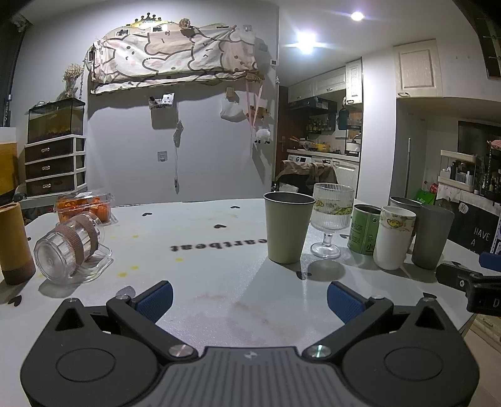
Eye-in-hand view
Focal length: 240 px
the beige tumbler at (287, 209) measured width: 7 centimeters.
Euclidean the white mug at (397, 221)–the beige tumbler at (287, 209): 18 centimeters.
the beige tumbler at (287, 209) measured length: 12 centimeters.
